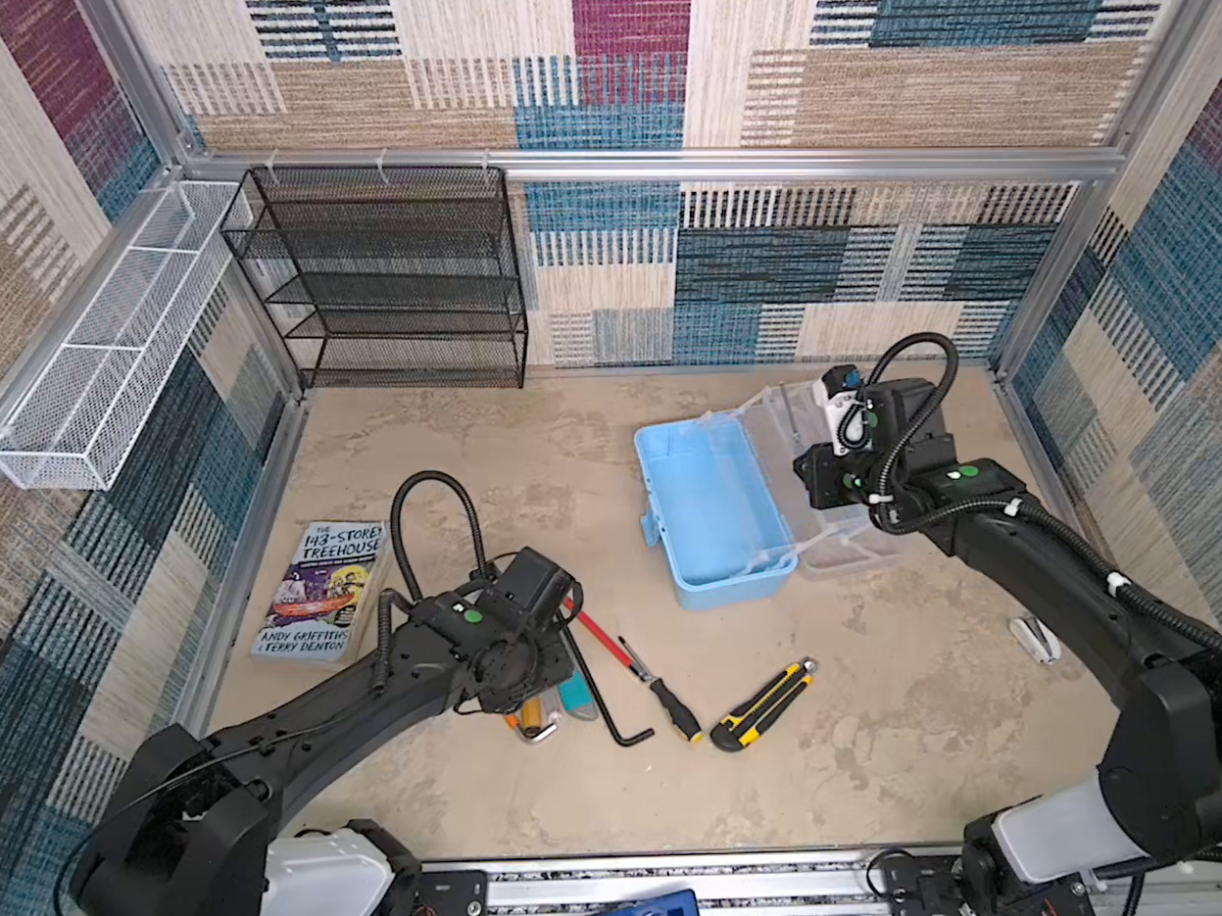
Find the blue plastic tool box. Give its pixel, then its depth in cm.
(720, 532), 105.0 cm
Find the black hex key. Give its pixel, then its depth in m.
(622, 739), 0.856 m
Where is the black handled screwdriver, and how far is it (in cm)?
(684, 720), 85.2 cm
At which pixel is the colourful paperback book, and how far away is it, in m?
(326, 587), 0.965 m
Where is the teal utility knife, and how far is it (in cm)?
(577, 698), 88.6 cm
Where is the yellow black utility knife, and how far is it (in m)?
(743, 724), 0.856 m
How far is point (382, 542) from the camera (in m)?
0.993
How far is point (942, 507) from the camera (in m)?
0.614
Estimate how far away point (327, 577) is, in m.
0.968
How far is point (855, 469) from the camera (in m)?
0.749
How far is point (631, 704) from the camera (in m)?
0.880
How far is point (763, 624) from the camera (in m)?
0.939
